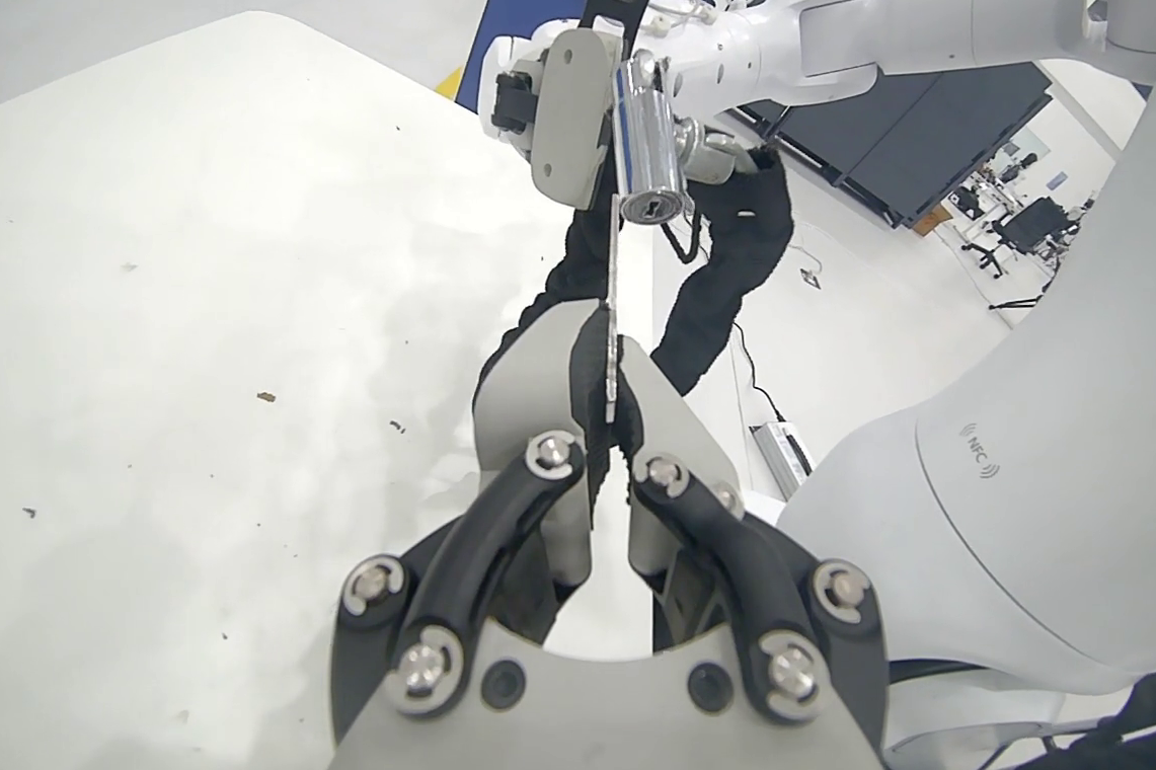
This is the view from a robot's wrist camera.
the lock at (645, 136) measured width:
1.7 centimeters
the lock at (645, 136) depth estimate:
13.4 centimeters
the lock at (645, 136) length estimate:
5.3 centimeters
